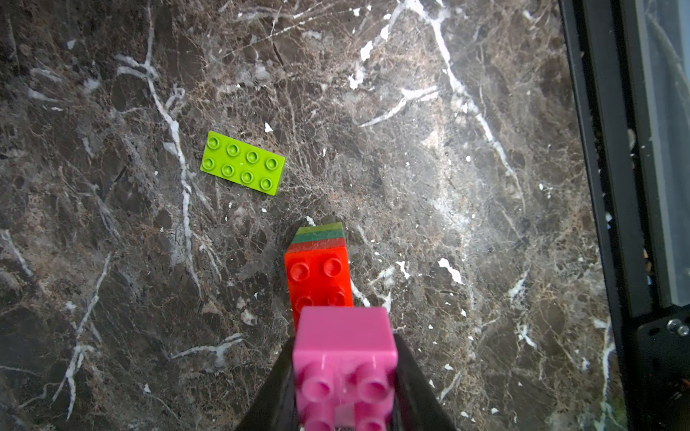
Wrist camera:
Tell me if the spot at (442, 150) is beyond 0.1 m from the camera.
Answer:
Yes.
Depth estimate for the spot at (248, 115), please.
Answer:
0.203 m.
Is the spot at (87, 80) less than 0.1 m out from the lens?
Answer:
No.
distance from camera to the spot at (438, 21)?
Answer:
0.197 m.
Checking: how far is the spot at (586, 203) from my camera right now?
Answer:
0.220 m.
